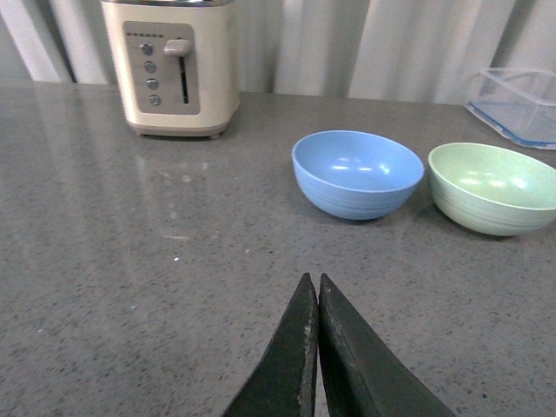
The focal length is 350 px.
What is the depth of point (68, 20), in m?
0.637
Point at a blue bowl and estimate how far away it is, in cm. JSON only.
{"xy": [358, 175], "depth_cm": 40.4}
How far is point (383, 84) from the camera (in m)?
0.693
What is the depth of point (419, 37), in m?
0.644
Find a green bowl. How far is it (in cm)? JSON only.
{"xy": [495, 190], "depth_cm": 38.9}
